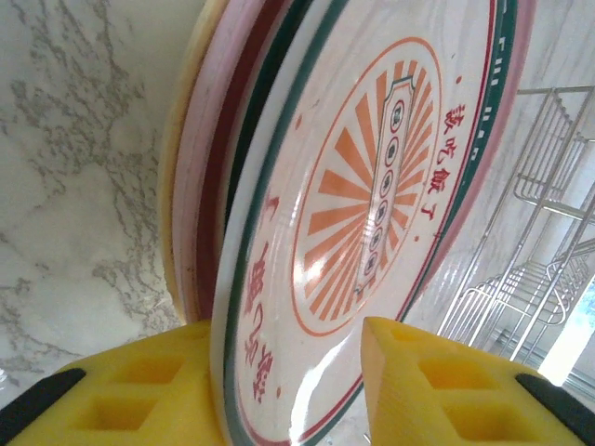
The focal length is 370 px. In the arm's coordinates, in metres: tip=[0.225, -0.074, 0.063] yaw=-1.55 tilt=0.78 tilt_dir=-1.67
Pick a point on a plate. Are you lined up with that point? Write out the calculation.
Plate: at (363, 166)
Where the gripper would land if lowered straight down: (273, 312)
Gap right in the picture ≈ 0.051 m
Gap up in the picture ≈ 0.023 m
Picture right, in the arm's axes = (cos(yaw), sin(yaw)) = (cos(-1.55), sin(-1.55)) = (0.021, -1.000)
Picture up, in the arm's axes = (-sin(yaw), cos(yaw)) = (1.000, 0.021)
Move = gap right * picture right + gap up * picture up = 0.051 * (0.021, -1.000) + 0.023 * (1.000, 0.021) = (0.024, -0.051) m
New position = tip + move = (0.225, -0.074) + (0.024, -0.051) = (0.249, -0.125) m
Length of the move = sqrt(0.024^2 + (-0.051)^2) = 0.056 m
Lined up (within 0.02 m)? 0.056 >= 0.02, so no
